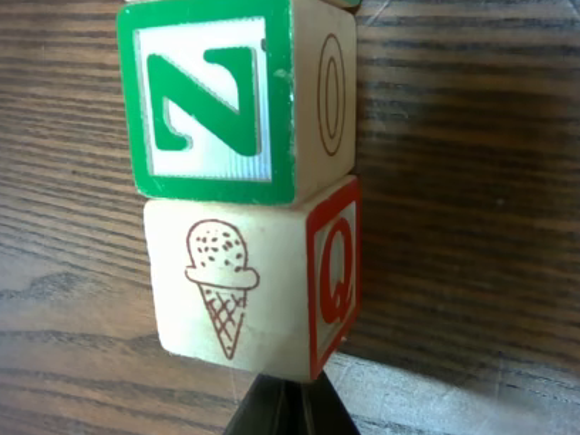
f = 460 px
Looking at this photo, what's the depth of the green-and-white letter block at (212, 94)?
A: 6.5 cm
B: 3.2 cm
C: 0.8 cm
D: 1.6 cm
A
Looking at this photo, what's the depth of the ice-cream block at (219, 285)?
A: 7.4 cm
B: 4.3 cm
A
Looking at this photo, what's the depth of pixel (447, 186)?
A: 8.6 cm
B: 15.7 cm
A
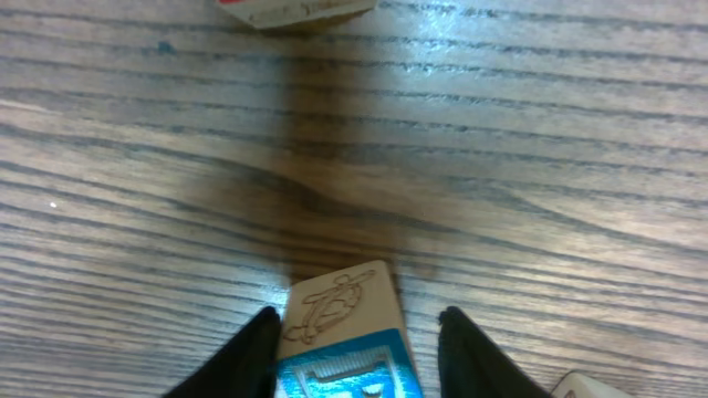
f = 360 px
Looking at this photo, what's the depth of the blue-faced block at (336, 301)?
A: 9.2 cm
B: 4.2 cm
A
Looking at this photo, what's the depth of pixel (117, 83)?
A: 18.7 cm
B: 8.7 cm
B
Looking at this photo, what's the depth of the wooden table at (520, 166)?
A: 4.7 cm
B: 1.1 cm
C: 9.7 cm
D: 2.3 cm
C
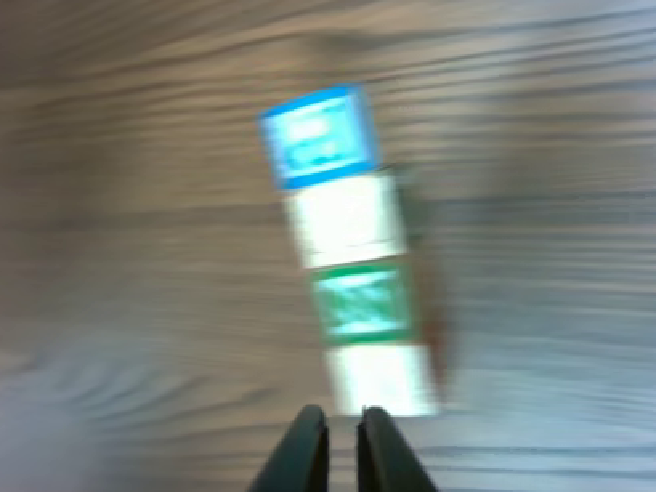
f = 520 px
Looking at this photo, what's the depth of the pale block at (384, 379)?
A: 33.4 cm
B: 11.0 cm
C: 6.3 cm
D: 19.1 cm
D
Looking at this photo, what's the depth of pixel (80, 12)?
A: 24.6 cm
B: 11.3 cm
A
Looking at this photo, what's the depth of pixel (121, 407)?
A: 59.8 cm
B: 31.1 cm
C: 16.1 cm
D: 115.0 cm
B
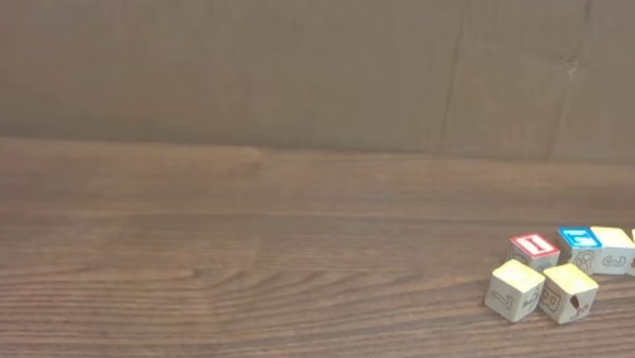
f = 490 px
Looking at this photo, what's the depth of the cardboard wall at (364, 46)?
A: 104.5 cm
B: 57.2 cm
B
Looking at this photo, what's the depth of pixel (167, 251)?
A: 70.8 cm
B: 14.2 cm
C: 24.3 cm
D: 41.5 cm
D
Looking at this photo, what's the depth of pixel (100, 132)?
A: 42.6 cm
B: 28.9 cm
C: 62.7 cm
C
